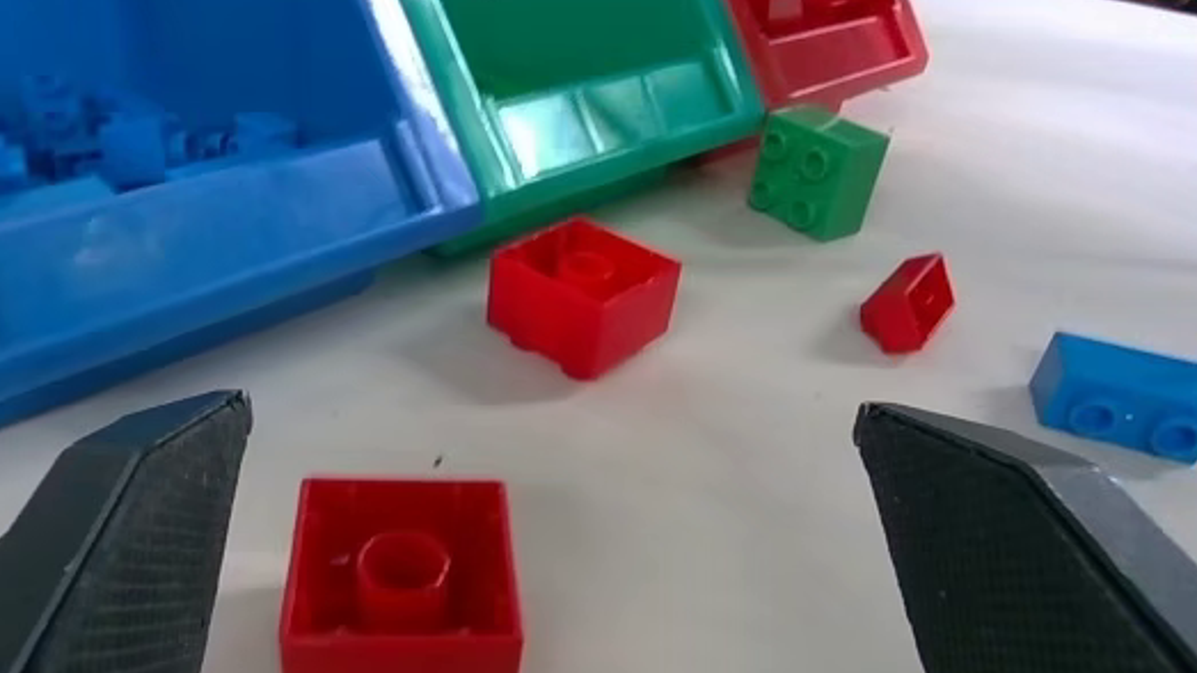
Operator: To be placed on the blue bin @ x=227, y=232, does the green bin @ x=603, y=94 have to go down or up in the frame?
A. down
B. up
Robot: A
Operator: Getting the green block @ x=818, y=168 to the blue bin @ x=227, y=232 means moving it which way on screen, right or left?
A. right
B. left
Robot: B
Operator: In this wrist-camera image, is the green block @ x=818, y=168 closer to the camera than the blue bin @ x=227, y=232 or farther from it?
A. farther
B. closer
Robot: A
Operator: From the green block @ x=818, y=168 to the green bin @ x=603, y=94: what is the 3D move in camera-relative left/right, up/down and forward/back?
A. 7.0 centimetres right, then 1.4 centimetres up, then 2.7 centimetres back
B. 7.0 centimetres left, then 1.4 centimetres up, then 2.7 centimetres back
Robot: B
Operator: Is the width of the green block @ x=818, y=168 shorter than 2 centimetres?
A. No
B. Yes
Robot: A
